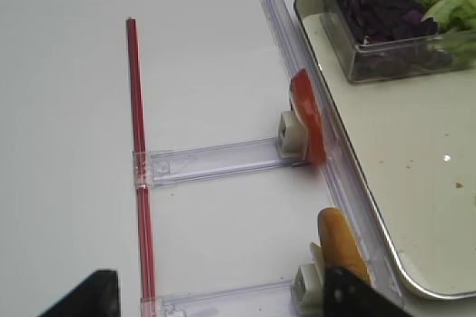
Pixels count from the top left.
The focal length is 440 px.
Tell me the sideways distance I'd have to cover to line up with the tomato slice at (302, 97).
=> 7.1 cm to the right
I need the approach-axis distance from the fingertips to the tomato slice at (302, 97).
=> 26.4 cm
